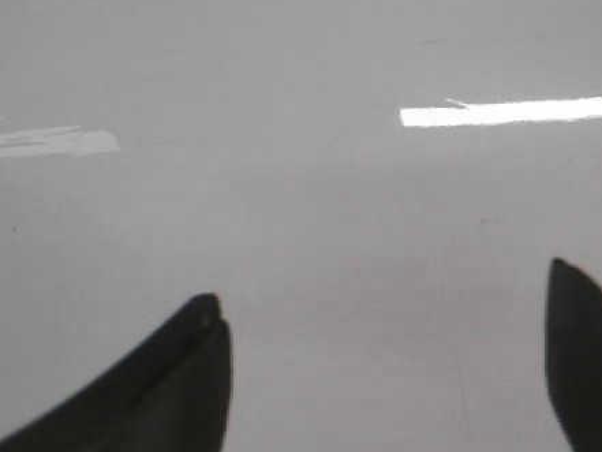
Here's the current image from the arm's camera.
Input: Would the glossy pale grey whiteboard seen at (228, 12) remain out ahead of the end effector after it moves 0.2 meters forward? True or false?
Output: True.
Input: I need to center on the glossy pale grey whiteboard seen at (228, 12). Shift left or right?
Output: Pretty sure it's left.
